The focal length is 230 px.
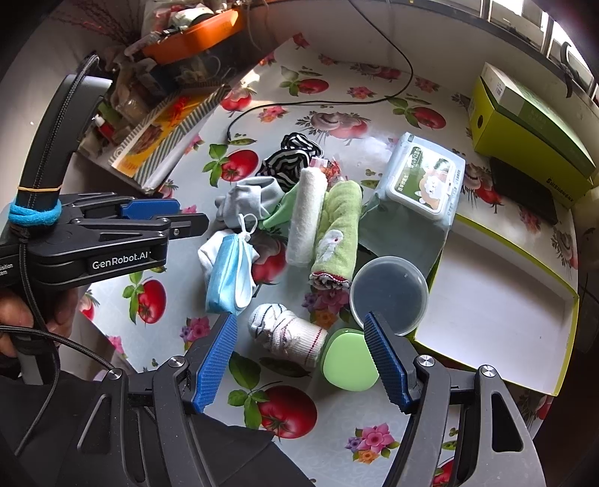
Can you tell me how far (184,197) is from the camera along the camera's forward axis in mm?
346

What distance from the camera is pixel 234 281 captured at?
21.9 cm

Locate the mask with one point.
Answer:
(228, 275)

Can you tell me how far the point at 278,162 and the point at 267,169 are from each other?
20 millimetres

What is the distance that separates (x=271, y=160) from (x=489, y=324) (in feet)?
1.125

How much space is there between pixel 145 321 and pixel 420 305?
358 mm

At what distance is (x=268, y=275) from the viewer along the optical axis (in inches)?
10.65

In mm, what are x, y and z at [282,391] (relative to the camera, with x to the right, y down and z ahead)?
(-18, 151, 222)

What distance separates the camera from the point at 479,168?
0.883 ft

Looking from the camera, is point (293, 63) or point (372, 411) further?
point (293, 63)

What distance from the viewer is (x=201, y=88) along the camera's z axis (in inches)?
18.90

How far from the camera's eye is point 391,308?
0.597 ft

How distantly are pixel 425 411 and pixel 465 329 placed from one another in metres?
0.217

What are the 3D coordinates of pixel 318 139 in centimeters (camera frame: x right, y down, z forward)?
(3.0, -18.3, 33.3)

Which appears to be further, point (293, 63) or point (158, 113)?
point (158, 113)

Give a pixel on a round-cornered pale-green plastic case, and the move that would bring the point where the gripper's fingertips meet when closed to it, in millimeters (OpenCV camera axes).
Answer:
(350,362), offset (40, 50, 39)

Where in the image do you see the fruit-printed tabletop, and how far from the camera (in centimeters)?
[322,109], 36.1 centimeters

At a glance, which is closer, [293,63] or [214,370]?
[214,370]

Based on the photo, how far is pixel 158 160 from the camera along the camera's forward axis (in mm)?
399

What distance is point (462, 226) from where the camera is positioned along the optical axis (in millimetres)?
225
